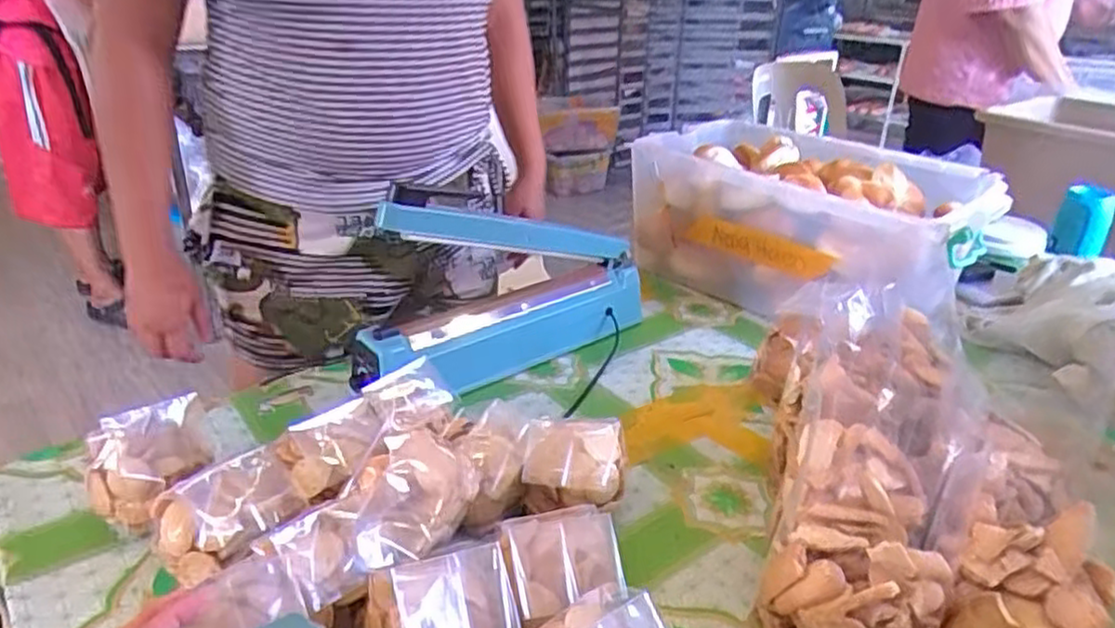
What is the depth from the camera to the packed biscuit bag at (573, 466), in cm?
63.8
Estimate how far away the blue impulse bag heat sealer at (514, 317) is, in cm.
86.4
